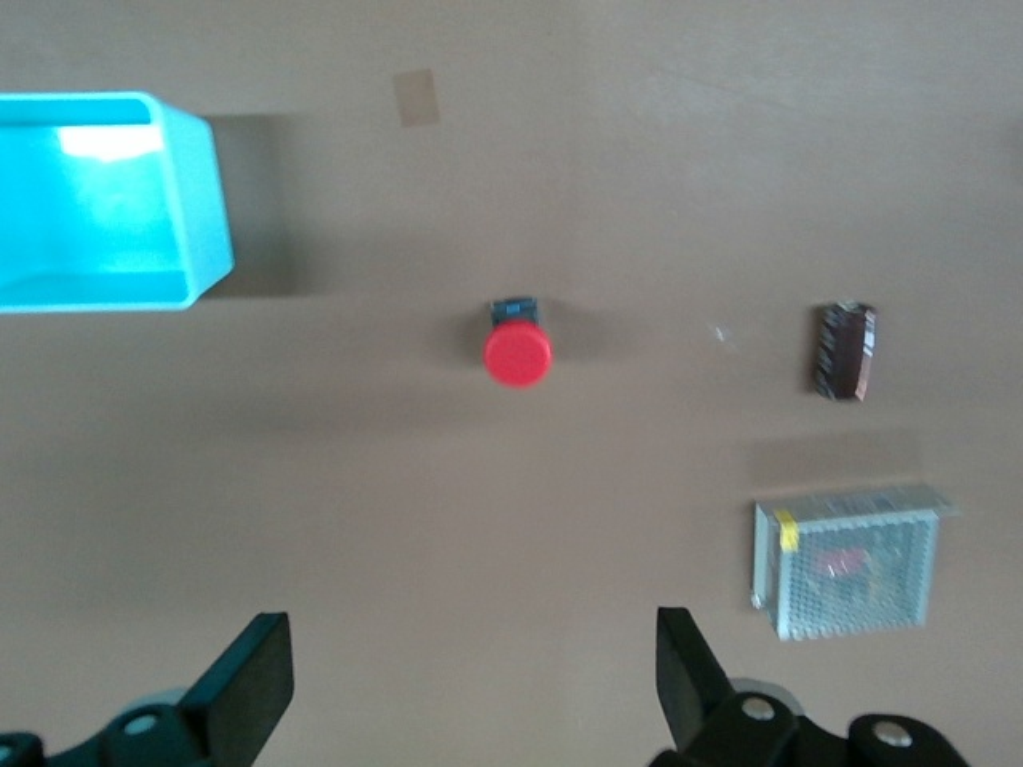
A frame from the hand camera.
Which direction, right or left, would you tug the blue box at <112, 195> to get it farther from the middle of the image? Left
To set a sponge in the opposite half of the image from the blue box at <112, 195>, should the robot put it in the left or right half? Right
